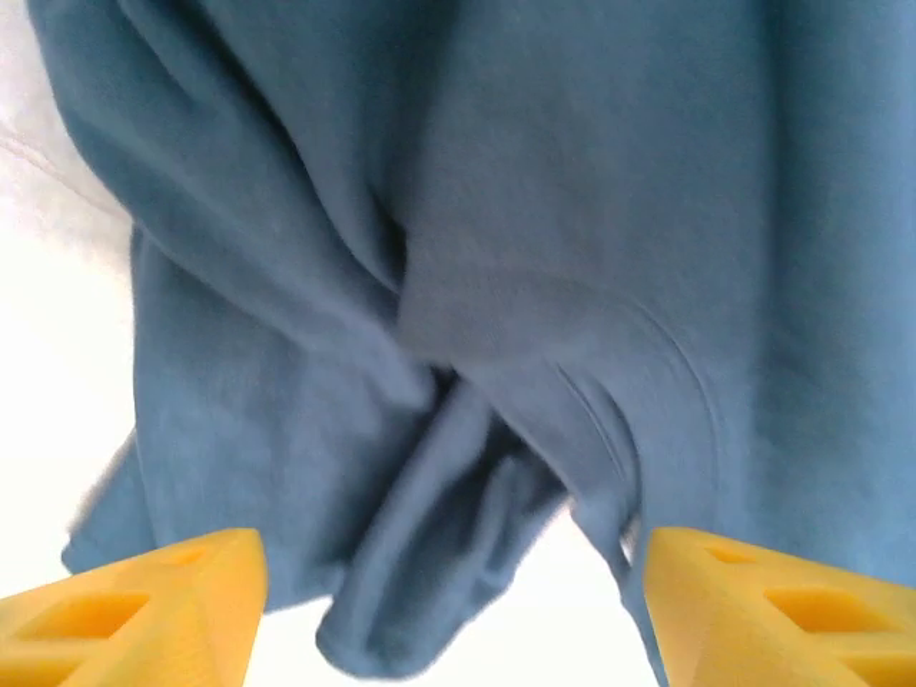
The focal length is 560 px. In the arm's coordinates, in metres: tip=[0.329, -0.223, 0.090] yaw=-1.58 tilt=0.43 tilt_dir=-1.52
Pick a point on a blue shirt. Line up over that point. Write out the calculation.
Blue shirt: pixel (431, 560)
Going straight down, the gripper lands at: (353, 395)
Offset right in the image ≈ 0.016 m
Offset up in the image ≈ -0.053 m
Image right, in the arm's axes = (cos(yaw), sin(yaw)) = (cos(-1.58), sin(-1.58)) = (-0.009, -1.000)
Image up, in the arm's axes = (-sin(yaw), cos(yaw)) = (1.000, -0.009)
Move = offset right × image right + offset up × image up = 0.016 × (-0.009, -1.000) + (-0.053) × (1.000, -0.009) = (-0.053, -0.016) m
Goal = tip + move = (0.329, -0.223) + (-0.053, -0.016) = (0.276, -0.239) m
Distance to move = √((-0.053)² + (-0.016)²) = 0.055 m
Lined up to begin with (within 0.02 m)? 0.055 ≥ 0.02, so no
